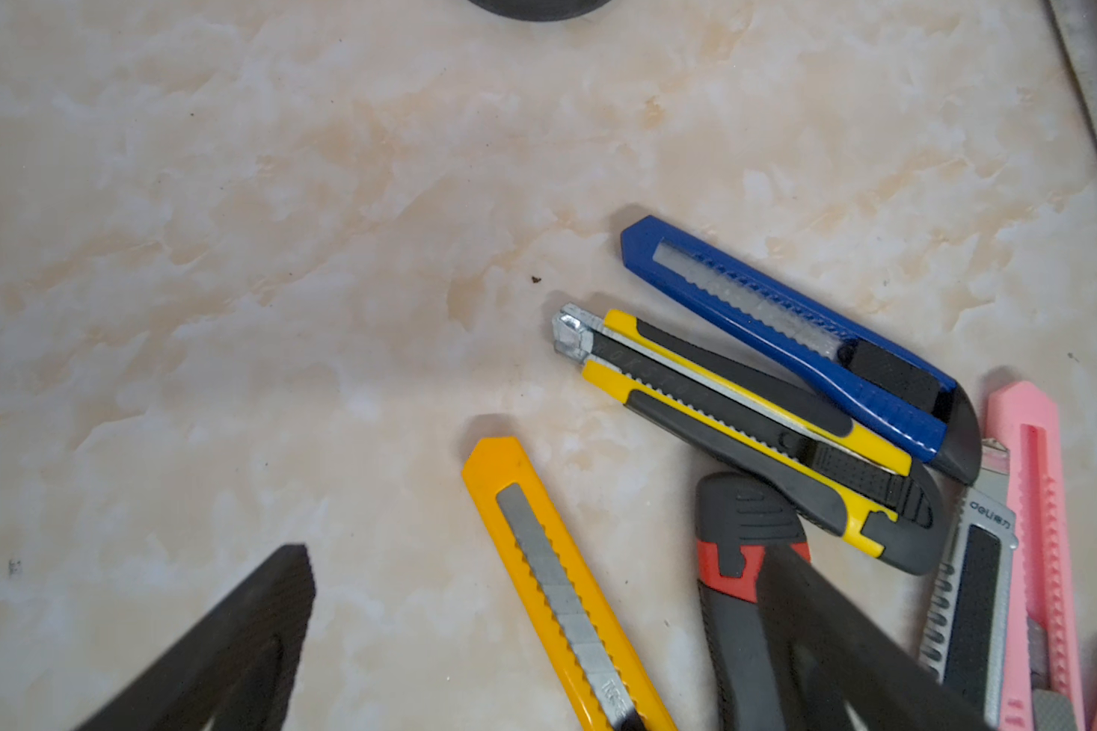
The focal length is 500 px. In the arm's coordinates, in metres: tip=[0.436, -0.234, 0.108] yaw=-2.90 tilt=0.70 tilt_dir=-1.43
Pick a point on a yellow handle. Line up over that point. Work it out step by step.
Yellow handle: pixel (496, 466)
Spot straight below the gripper: (518, 502)
Error right in the image ≈ -0.009 m
Error up in the image ≈ 0.011 m
Image right, in the arm's axes = (cos(yaw), sin(yaw)) = (cos(-2.90), sin(-2.90)) = (-0.971, -0.239)
Image up, in the arm's axes = (-sin(yaw), cos(yaw)) = (0.239, -0.971)
Move = error right × image right + error up × image up = -0.009 × (-0.971, -0.239) + 0.011 × (0.239, -0.971) = (0.011, -0.009) m
New position = tip + move = (0.436, -0.234) + (0.011, -0.009) = (0.447, -0.243) m
Length of the move = √(0.011² + (-0.009)²) = 0.014 m
Already lined up (within 0.02 m)? 0.014 < 0.02, so yes
